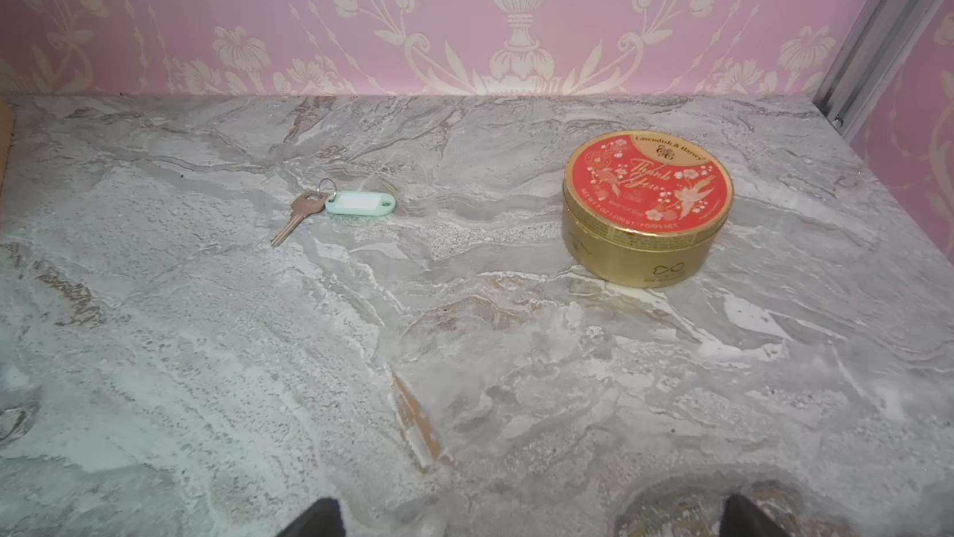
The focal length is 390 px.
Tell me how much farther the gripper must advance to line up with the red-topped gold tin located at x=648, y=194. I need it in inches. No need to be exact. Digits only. 6
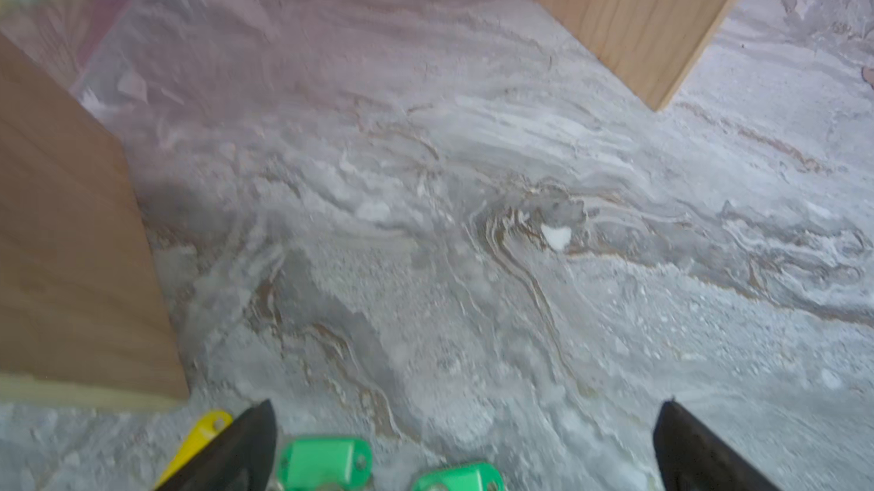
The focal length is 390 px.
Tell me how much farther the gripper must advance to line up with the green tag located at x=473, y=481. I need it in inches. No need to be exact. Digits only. 2
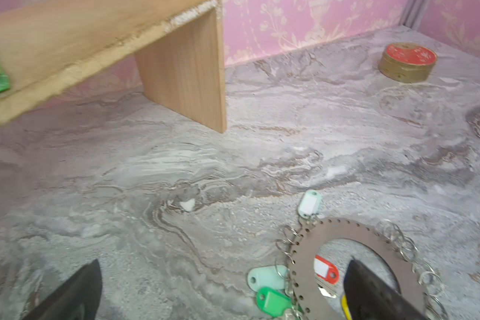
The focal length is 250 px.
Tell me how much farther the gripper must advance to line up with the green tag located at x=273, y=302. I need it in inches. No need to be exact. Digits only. 4
